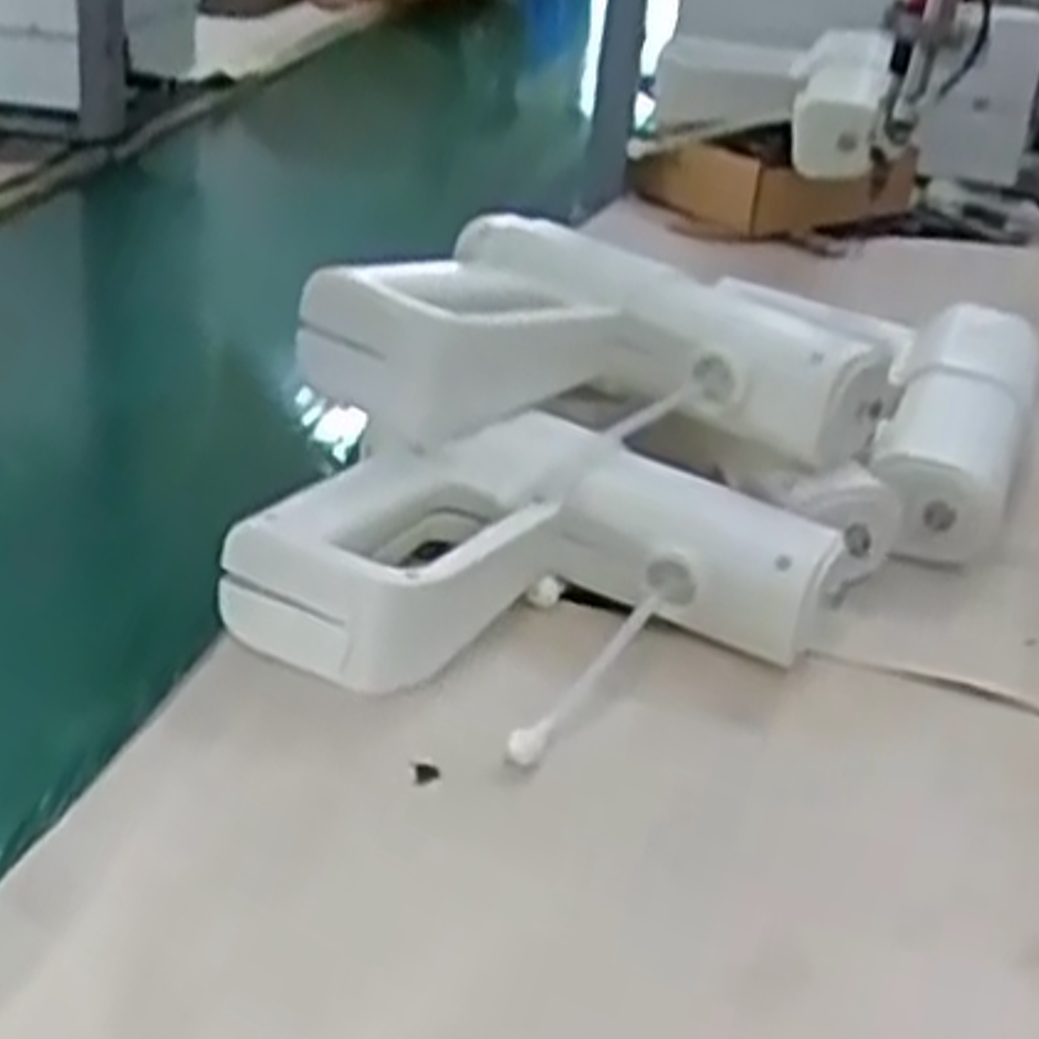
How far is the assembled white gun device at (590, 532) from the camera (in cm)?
70.8
